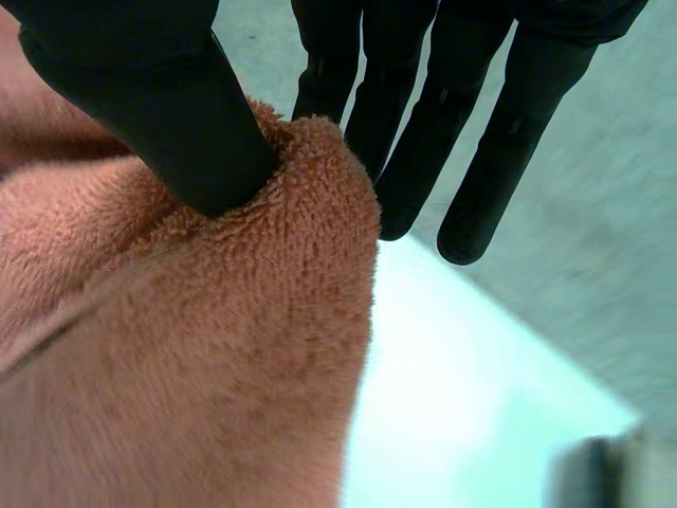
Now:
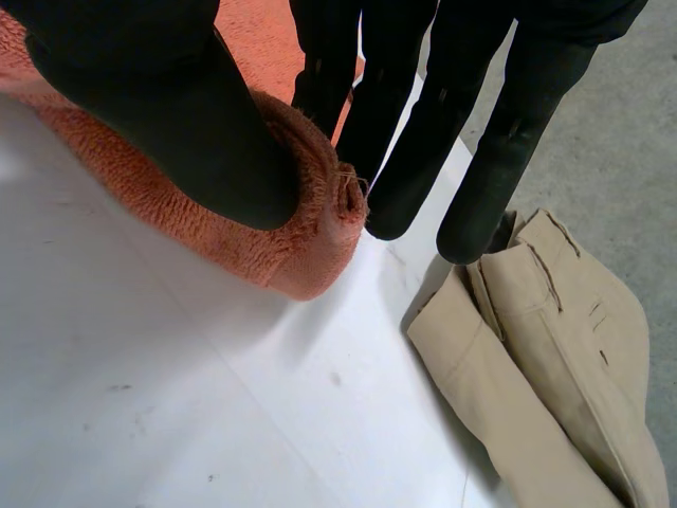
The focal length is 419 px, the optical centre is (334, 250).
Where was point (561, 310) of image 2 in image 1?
out of view
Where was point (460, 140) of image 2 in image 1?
[515, 321]
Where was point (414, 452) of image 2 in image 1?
out of view
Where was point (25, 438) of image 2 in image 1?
out of view
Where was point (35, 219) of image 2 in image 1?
out of view
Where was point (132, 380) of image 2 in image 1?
out of view
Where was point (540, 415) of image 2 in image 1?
out of view
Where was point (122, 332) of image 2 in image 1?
out of view
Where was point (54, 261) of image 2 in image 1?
out of view
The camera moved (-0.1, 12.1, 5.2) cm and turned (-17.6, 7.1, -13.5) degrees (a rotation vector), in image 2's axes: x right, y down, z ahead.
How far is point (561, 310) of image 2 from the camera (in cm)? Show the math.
Same point in image 1: out of view, so can't triangulate
Estimated depth ≈ 25.7 cm
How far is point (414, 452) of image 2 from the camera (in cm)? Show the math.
Same point in image 1: out of view, so can't triangulate
Estimated depth ≈ 20.7 cm
